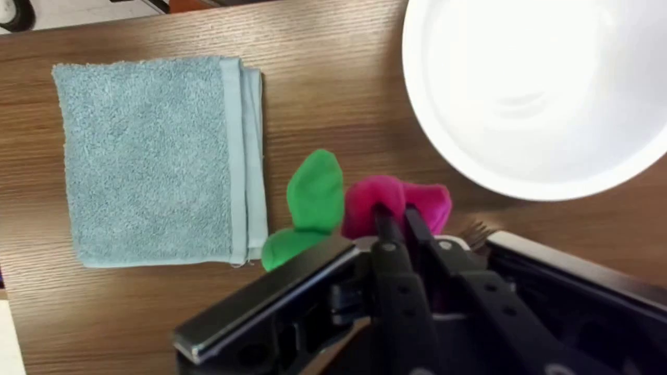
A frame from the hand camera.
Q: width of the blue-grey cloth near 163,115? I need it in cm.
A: 16.5 cm
